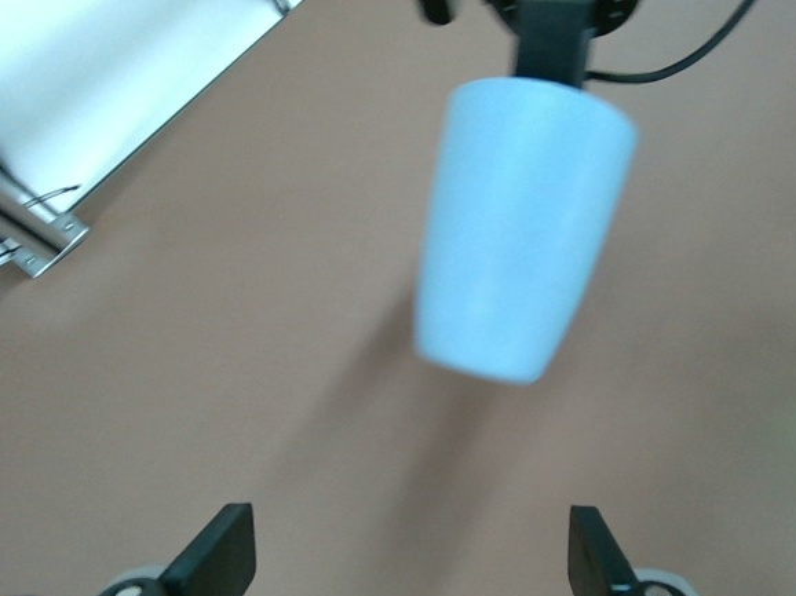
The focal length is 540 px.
Tell me the width of the light-blue cup in the real world. Answer in centimeters. -> 9.2 centimetres
What is the maximum extent of the light-blue cup (centimeters)? -> 14.5 centimetres
